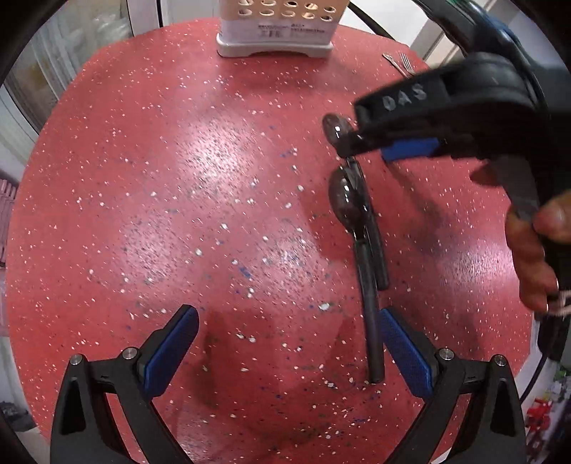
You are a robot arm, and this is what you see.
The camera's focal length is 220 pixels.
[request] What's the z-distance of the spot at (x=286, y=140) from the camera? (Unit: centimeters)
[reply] 17.6 centimeters
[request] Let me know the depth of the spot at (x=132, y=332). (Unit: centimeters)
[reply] 11.7 centimeters
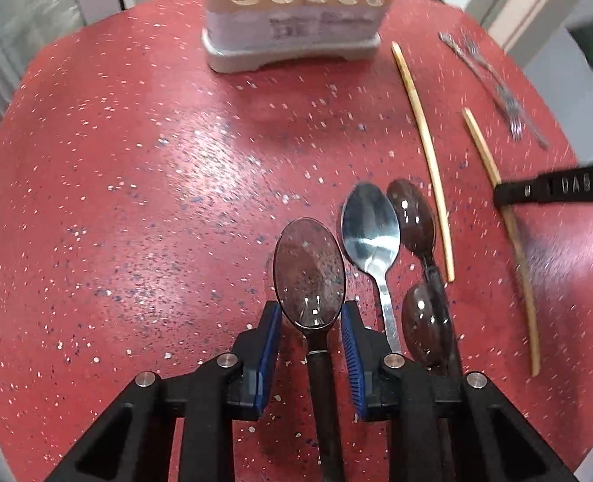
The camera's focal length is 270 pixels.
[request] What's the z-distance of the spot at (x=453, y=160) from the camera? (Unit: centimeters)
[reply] 18.5 centimeters
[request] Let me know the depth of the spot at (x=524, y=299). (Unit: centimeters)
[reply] 15.8 centimeters
